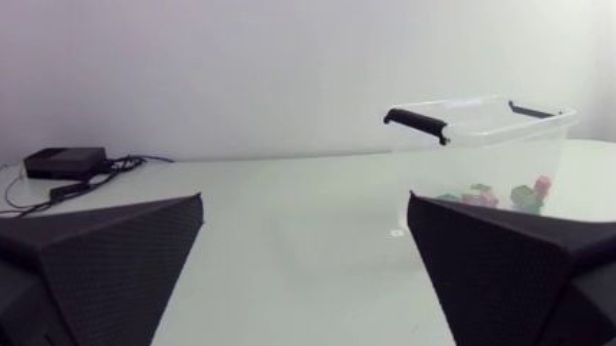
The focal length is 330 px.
(1) Quick one: point (520, 168) nearer the lens than point (274, 221)? (yes/no)
Solution: yes
(2) What depth would a depth sensor at the camera report for point (435, 59)? Reply in plain English.
Solution: I'd say 74.0cm.
(3) Order point (55, 58) and point (184, 279) by distance to the camera: which is closest? Reply in plain English.
Solution: I'd say point (184, 279).
(4) Is the gap between the camera and point (537, 158) smaller than 51cm? (yes/no)
Solution: yes
(5) What's the range from the camera to point (379, 293)? Reply in plain English.
Solution: 35.0cm, roughly.
(6) Please compute the straight-line distance between point (184, 279) and point (274, 221). Reply in plain English.
Solution: Somewhere around 18.5cm.
(7) Checking: how far is point (55, 58) from point (520, 168)? Reply in plain English.
Solution: About 110.2cm apart.
